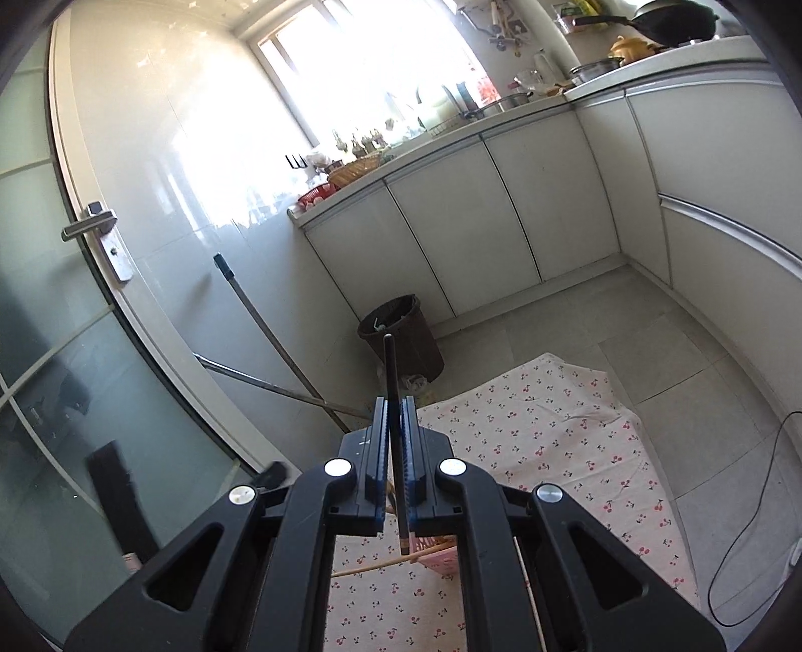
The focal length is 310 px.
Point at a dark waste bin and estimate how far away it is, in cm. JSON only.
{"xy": [419, 356], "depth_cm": 112.0}
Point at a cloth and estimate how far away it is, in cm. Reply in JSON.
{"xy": [550, 420], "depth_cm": 46.1}
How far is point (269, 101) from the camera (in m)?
1.305
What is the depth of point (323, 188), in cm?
121.2
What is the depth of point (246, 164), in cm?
98.5
